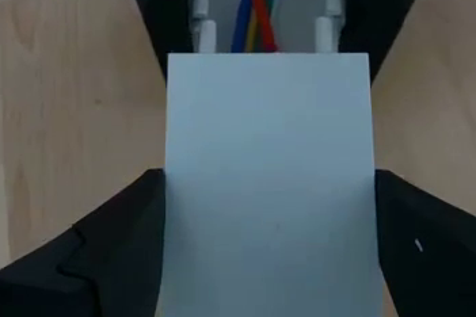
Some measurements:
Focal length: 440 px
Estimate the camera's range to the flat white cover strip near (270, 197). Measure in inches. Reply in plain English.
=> Maybe 3.9 inches.
